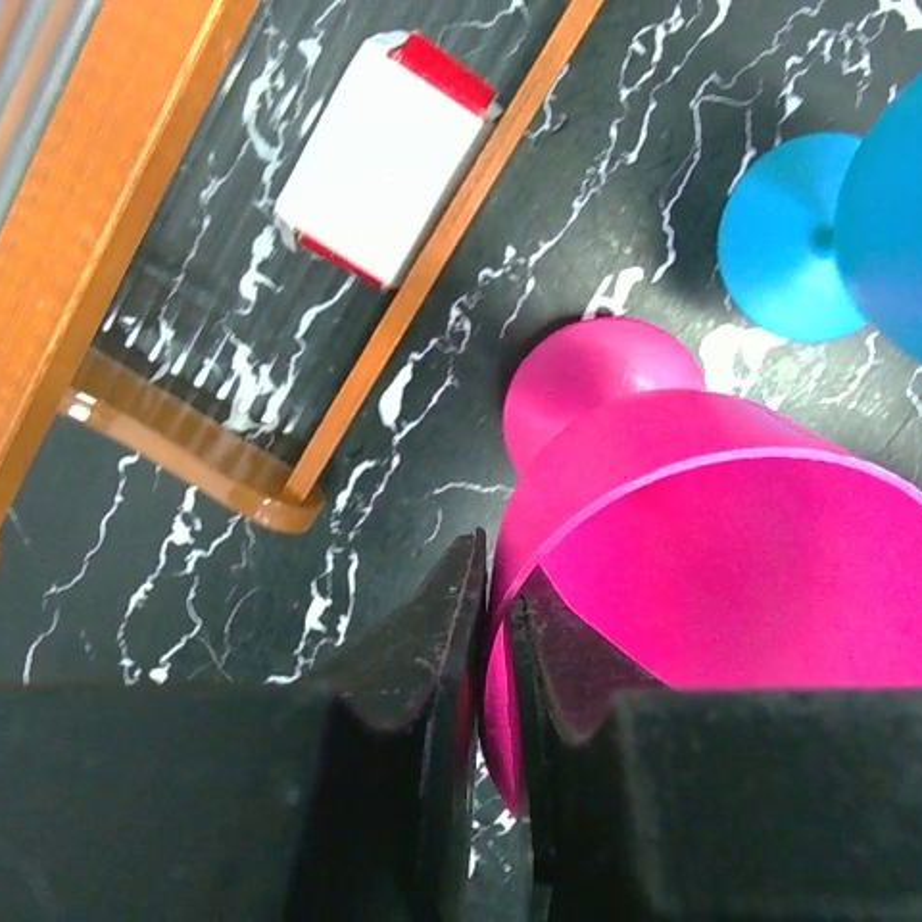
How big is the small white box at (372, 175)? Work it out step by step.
Physical size ≈ 7.9 cm
Opposite edges: (325, 256), (445, 53)
Apparent size = √((445 − 325)² + (256 − 53)²) = 236 px
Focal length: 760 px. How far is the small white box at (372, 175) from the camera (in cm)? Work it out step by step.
Distance from the camera = focal length × physical size ÷ apparent size = 760 × 7.9 ÷ 236 = 25.4 cm
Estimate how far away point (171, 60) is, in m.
0.123
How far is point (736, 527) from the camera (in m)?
0.167
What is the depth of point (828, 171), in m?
0.268
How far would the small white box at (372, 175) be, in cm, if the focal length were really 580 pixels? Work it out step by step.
Distance from the camera = focal length × physical size ÷ apparent size = 580 × 7.9 ÷ 236 = 19.4 cm
